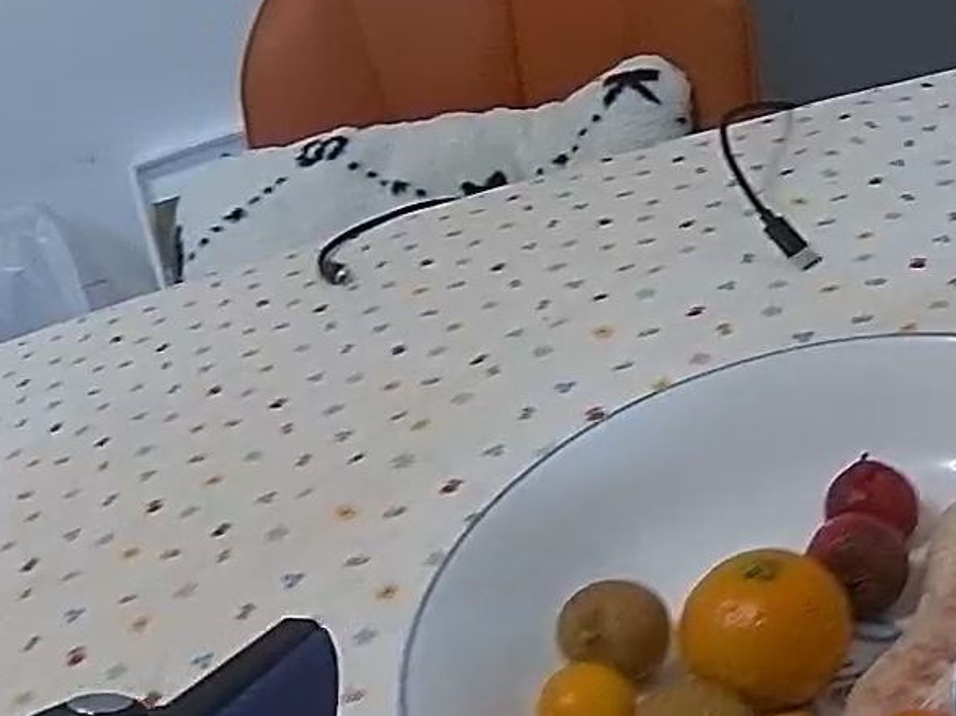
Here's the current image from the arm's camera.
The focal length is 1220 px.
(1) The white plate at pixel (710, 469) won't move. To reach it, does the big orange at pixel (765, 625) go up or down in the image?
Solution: up
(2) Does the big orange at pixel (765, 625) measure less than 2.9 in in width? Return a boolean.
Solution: True
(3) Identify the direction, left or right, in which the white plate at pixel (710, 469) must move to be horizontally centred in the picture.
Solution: left
